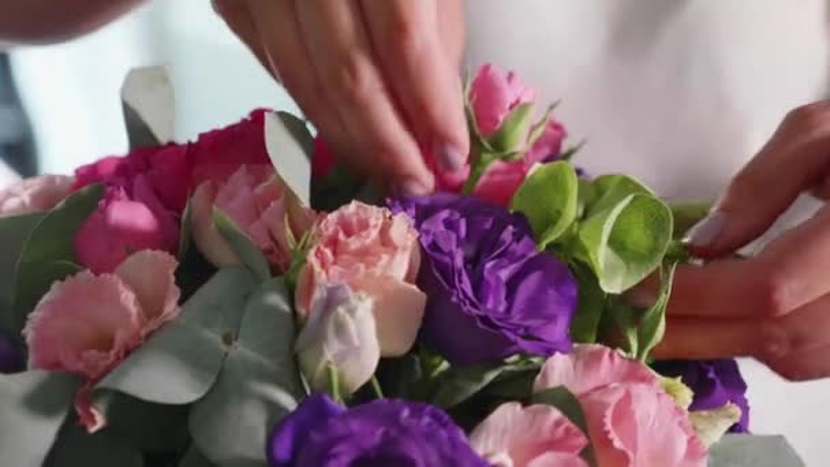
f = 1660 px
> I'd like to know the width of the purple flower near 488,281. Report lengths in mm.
approx. 62 millimeters
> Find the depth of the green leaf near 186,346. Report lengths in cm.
approx. 49.7 centimeters
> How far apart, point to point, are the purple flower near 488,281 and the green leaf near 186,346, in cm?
approx. 9.3 centimeters
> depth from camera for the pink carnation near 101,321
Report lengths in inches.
approx. 20.4 inches
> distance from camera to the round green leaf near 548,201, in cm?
approx. 54.6 centimeters
